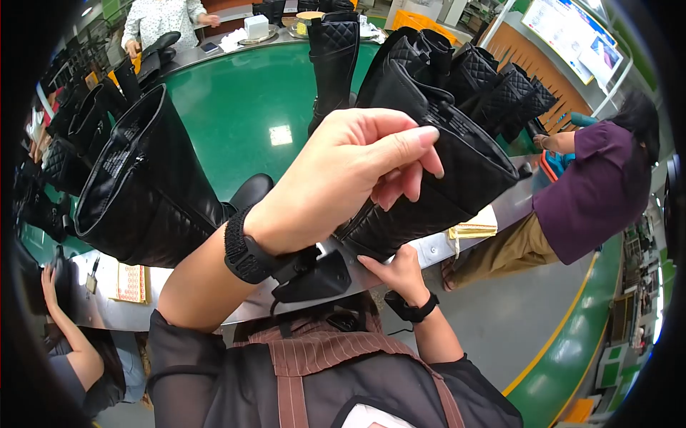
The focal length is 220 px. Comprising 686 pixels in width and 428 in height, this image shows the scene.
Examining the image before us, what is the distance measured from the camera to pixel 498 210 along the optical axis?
128.6 centimetres

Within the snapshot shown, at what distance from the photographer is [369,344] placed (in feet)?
0.739

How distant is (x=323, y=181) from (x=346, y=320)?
422 millimetres

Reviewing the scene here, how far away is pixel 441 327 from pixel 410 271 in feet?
0.409

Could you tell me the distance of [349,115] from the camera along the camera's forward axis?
0.405 feet

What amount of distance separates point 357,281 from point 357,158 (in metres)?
0.379

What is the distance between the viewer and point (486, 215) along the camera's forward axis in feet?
1.700

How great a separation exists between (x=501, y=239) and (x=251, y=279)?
977 millimetres

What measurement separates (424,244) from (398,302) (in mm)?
174

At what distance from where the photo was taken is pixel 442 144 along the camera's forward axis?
14.7cm

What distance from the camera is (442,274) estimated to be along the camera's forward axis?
124.4 cm

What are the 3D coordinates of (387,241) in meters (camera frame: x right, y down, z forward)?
(0.058, 0.046, 0.319)

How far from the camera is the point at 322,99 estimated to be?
40.1 cm

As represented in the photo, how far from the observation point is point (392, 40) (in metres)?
0.324

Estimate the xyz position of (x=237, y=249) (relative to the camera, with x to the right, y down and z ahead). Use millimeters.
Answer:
(-69, 24, 122)

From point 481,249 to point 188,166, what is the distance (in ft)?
3.796

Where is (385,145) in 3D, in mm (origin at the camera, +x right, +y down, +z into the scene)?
(21, -37, 118)

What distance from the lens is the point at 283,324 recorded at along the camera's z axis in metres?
0.403
